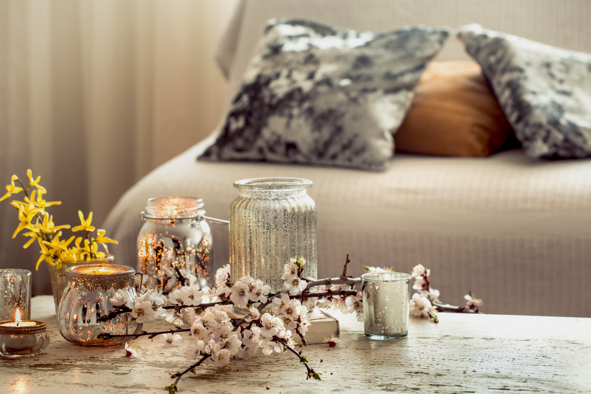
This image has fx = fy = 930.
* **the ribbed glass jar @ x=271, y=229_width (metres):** 0.11
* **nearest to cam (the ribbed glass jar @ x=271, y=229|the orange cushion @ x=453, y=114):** ribbed glass jar
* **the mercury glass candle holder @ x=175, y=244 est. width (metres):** 0.11
